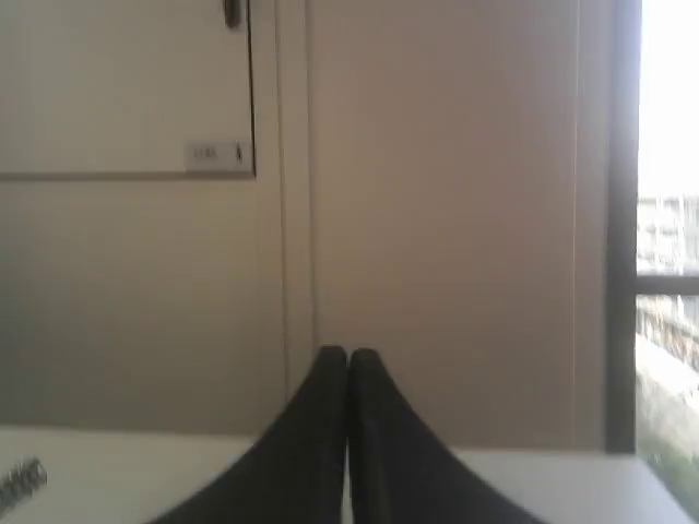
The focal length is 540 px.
Q1. i need the depth for point (259, 106)
Give it in m.
A1. The camera is 0.950 metres from point (259, 106).

Q2. Where along the depth axis is point (694, 95), counting from the camera? Give it in m.
A2. It's roughly 0.944 metres from the lens.

Q3. How far is point (259, 106) to point (117, 169)? Give it in m.
A3. The distance is about 0.310 metres.

Q4. What's the depth of point (161, 377) in this frame? Give it in m.
A4. 1.048 metres, roughly.

Q5. the depth at point (688, 122)? Give it in m.
A5. The camera is 0.950 metres from point (688, 122).

Q6. Point (149, 260) — depth? Give it in m.
A6. Its depth is about 1.034 metres.

Q7. Depth to point (60, 145), please. Give it in m.
A7. Maybe 1.045 metres.

